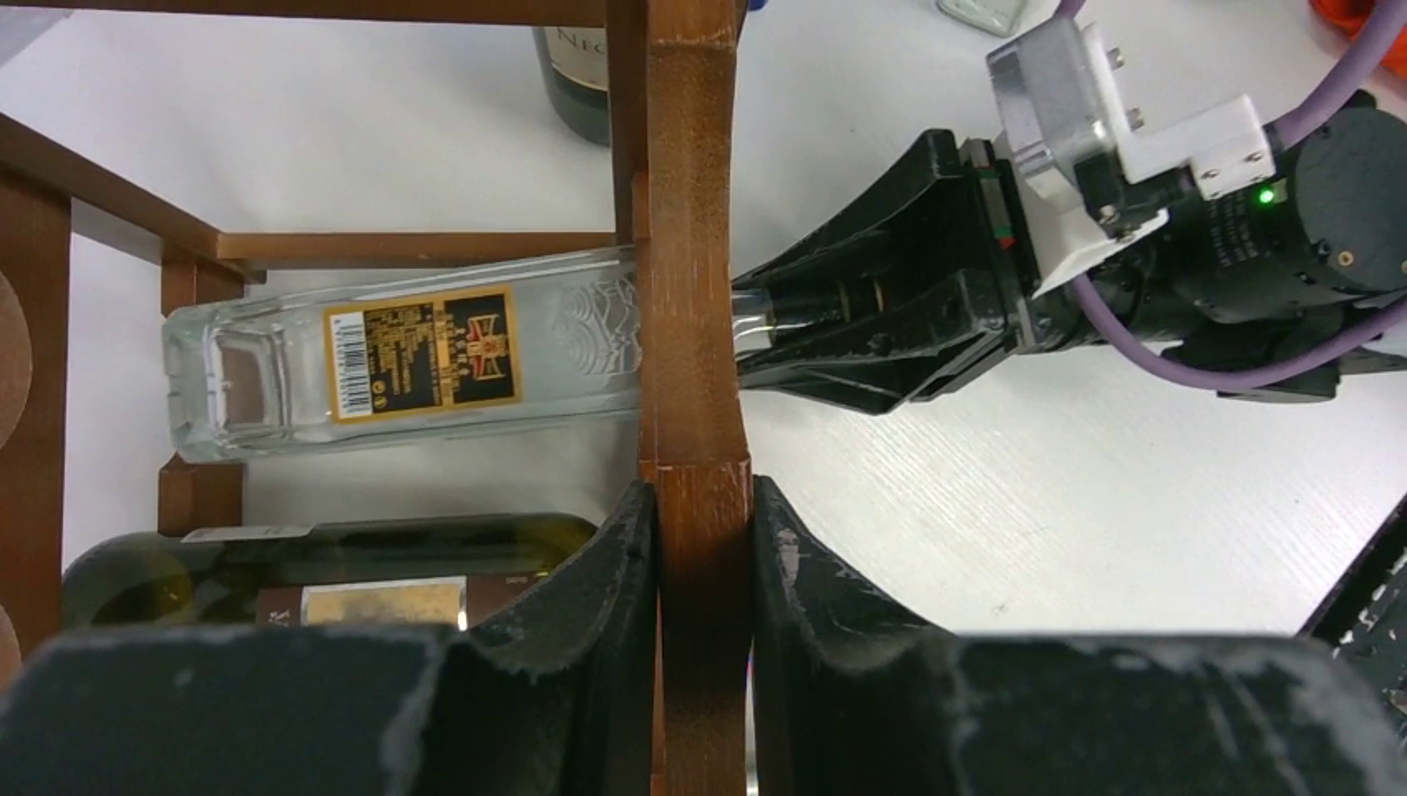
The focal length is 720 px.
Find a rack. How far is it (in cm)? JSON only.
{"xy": [65, 198], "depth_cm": 24.0}
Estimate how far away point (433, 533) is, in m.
0.299
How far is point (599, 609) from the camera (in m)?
0.081
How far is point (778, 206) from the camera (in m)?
0.390
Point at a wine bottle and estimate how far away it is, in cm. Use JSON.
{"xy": [481, 349], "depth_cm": 28.6}
